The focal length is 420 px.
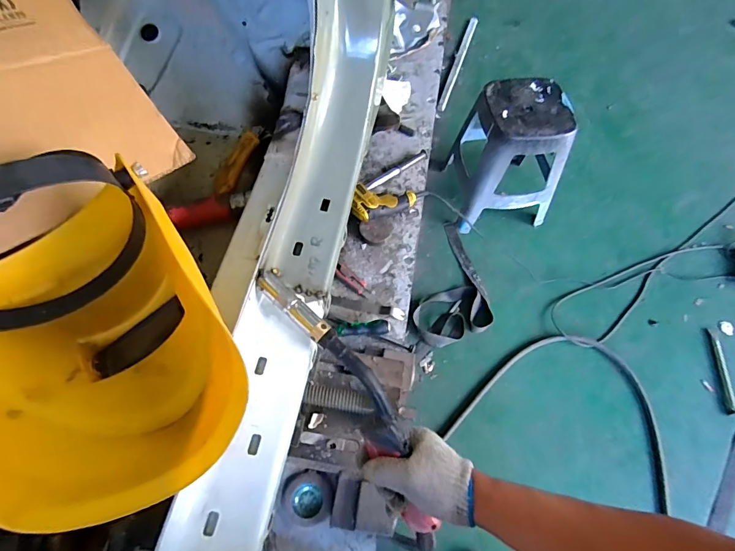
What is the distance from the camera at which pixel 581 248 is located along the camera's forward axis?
1.708 m

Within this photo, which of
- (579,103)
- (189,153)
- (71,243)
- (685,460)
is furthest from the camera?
(579,103)

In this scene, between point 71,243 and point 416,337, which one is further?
point 416,337

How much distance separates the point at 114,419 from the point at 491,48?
2.432 m

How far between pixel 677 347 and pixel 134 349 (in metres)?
1.745

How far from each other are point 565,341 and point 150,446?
4.695ft

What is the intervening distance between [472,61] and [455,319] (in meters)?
1.455

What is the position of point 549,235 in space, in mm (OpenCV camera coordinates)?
(743, -164, 1739)

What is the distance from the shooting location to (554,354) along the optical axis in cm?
148.8

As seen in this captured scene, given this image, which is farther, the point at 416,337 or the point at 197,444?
the point at 416,337

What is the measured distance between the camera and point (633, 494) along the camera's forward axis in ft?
4.345

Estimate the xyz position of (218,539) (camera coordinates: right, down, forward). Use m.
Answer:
(-0.137, 0.244, 0.391)

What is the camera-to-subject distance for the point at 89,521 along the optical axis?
1.081ft

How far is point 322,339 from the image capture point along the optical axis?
18.04 inches

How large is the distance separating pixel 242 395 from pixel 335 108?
398 mm

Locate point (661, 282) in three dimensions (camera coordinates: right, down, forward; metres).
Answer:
(1.138, 0.027, 1.642)

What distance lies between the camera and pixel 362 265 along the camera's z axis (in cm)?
104.4

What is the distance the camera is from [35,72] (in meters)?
0.489

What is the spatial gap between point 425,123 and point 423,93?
133 millimetres

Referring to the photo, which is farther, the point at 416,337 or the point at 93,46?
the point at 416,337

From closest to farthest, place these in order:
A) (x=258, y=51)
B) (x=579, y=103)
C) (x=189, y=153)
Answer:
(x=189, y=153) → (x=258, y=51) → (x=579, y=103)

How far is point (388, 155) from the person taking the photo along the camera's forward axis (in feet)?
3.953

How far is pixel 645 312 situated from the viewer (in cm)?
158.3
